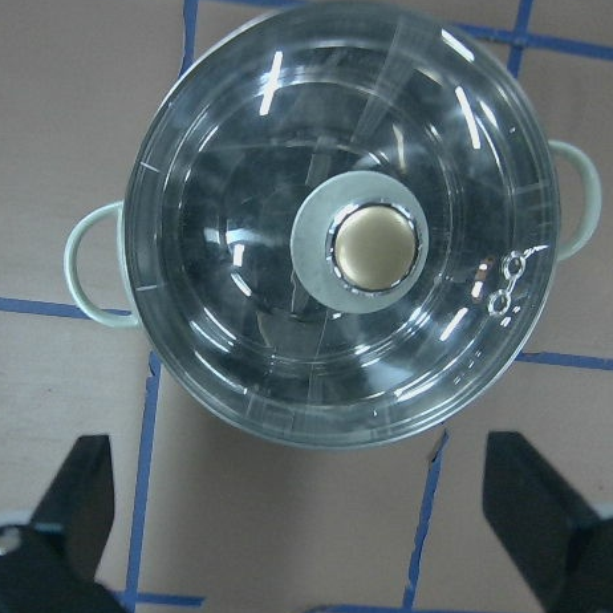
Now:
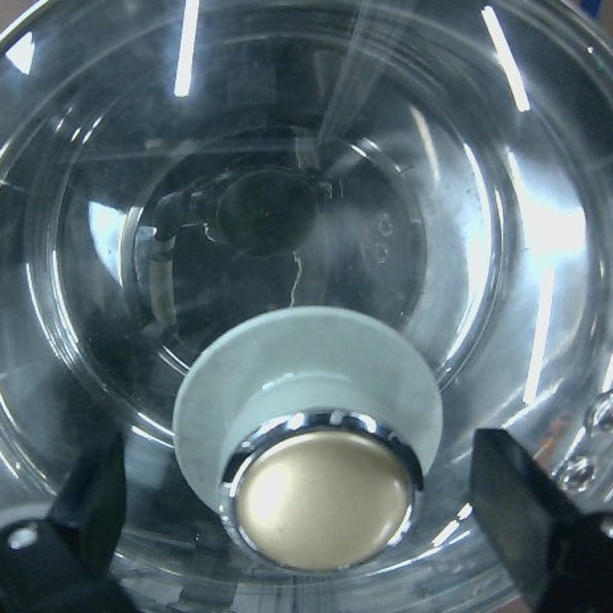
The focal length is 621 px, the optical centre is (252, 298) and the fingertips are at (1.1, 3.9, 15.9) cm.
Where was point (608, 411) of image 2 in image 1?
[512, 261]
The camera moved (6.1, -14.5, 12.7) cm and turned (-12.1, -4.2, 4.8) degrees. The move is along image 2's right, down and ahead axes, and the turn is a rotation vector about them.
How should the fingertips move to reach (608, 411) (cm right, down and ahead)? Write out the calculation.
In image 1: (512, 261)
Lens distortion: small
Corrected for the turn = (512, 261) rotated by (12.1, 4.2, -4.8) degrees = (569, 96)
Shift in y = 96 − 411 = -315 px
Pixels from centre = 96 − 298 = -202 px
Depth = (focal length × move down − pixels from centre × move ahead) / shift = (621 × (-14.5) − (-202) × 12.7) / (-315) = (-9004.5 − (-2565.4)) / (-315) = -6439.1 / (-315) = 20.4 cm
Right of the camera = (x − centre x) × depth / focal length = (608 − 252) × 20.4 / 621 = 11.7 cm
Down from the camera = (y − centre y) × depth / focal length = (411 − 298) × 20.4 / 621 = 3.7 cm
Offset = (right, down, depth) − fingertips = (11.7, 3.7, 20.4) − (1.1, 3.9, 15.9) = (10.6, -0.2, 4.5) cm
Between the fingers? no
